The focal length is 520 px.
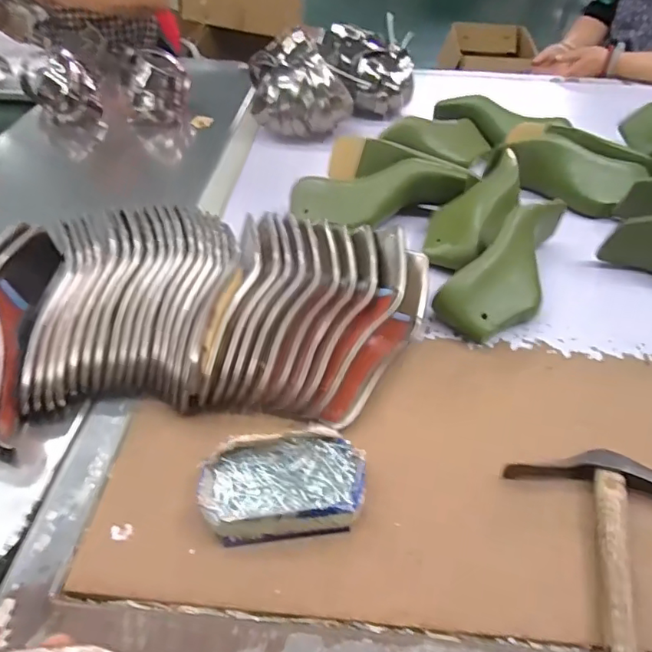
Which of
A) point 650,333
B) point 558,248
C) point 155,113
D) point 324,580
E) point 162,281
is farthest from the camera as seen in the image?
point 155,113

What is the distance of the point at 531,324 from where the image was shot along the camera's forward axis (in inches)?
22.71

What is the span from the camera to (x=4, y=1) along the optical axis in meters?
0.972

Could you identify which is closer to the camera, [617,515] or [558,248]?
[617,515]

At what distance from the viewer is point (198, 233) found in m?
0.552

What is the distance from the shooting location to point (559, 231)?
2.252 feet

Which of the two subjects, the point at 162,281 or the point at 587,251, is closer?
the point at 162,281

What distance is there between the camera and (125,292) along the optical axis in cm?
51.5

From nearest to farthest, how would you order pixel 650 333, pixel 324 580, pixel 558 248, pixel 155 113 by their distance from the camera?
1. pixel 324 580
2. pixel 650 333
3. pixel 558 248
4. pixel 155 113

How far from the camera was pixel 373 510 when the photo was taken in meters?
0.422

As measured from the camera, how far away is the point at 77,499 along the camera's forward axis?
0.423 metres

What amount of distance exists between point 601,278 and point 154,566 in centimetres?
57.7

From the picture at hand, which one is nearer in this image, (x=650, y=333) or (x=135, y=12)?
(x=650, y=333)

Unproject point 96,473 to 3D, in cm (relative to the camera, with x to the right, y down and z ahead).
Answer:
(-19.4, 12.5, 43.9)

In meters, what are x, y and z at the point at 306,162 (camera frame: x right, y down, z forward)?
(-0.031, -0.263, 0.835)

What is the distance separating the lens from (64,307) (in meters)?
0.496

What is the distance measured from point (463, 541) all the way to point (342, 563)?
3.83 inches

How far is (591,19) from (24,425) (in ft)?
4.768

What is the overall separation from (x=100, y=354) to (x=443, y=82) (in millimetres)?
906

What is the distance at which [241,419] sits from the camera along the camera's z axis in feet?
1.583

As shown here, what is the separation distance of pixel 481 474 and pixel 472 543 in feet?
0.196

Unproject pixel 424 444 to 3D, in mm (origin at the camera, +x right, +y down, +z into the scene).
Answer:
(88, 106, 465)

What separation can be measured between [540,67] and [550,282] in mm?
818
